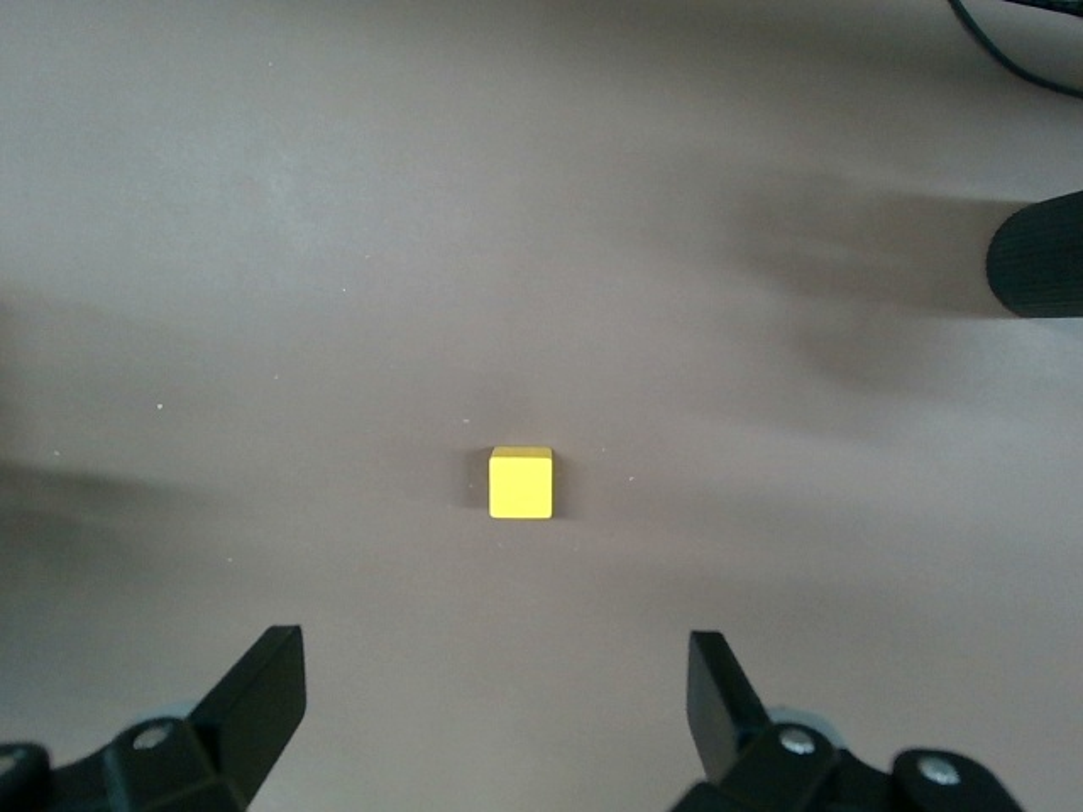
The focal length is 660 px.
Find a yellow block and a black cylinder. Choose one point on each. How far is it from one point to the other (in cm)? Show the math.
Yellow block: pixel (520, 469), depth ≈ 51.9 cm
Black cylinder: pixel (1036, 252), depth ≈ 48.0 cm
Difference in the image plane ≈ 41.7 cm
Depth difference = 51.9 − 48.0 = 3.9 cm
Total distance = √(difference in the image plane² + depth difference²) = √(41.7² + 3.9²) = 41.9 cm
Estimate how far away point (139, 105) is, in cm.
53.3
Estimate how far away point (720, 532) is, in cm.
57.8
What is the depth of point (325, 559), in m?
0.58
